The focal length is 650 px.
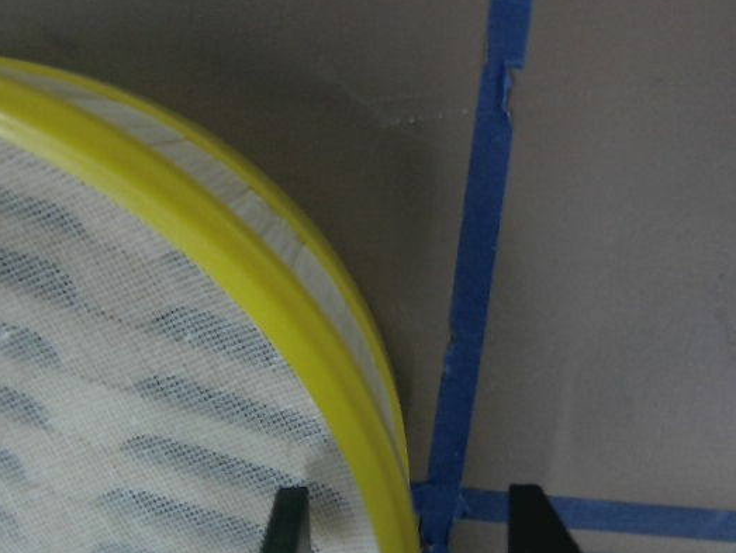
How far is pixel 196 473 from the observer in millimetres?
155

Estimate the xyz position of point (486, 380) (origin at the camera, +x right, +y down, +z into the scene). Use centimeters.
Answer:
(3.2, 2.8, 17.8)

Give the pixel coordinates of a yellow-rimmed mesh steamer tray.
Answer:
(76, 372)

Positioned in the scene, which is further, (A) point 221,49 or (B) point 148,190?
(A) point 221,49

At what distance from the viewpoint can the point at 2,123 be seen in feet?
0.338

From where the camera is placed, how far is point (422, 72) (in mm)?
160

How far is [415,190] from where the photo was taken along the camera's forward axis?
0.166 m

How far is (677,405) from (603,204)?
0.199 feet

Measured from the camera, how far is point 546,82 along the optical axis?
161mm

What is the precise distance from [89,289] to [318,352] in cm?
6.3

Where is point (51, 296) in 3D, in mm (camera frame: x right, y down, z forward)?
(-70, 4, 145)

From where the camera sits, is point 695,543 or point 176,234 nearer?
point 176,234

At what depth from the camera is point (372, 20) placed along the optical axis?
15.7 cm

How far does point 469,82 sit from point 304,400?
86 mm

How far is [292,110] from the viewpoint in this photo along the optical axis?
16.2 cm

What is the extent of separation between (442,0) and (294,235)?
7.1 centimetres

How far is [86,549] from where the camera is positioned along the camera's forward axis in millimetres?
160
